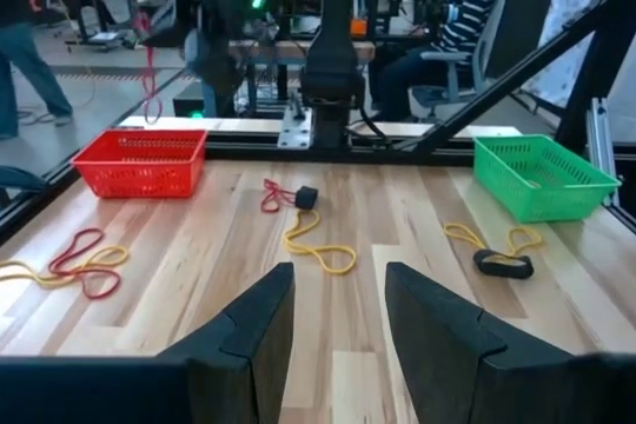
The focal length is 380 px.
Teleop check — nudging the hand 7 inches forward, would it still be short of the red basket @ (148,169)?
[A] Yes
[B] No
A
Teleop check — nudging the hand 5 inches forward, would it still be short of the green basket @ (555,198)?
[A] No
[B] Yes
B
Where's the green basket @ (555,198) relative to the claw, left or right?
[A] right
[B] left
A
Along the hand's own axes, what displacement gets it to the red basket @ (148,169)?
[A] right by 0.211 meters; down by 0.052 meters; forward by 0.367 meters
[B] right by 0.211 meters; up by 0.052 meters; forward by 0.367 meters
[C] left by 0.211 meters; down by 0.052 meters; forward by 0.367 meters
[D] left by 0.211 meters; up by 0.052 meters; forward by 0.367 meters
C
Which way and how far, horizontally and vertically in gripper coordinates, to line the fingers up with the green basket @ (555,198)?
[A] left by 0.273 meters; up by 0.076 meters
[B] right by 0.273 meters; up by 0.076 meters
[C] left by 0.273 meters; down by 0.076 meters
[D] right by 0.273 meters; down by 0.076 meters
D
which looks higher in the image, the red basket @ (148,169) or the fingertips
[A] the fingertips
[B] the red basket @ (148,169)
B
